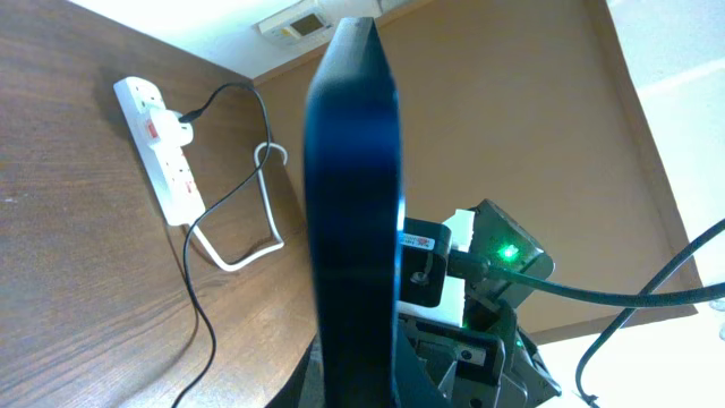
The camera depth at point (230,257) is 603 millimeters.
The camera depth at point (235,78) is 846 millimeters.
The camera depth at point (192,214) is 517 millimeters.
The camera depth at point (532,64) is 788 millimeters.
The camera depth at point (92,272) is 375 millimeters.
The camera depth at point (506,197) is 829 millimeters.
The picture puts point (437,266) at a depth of 185 millimeters.
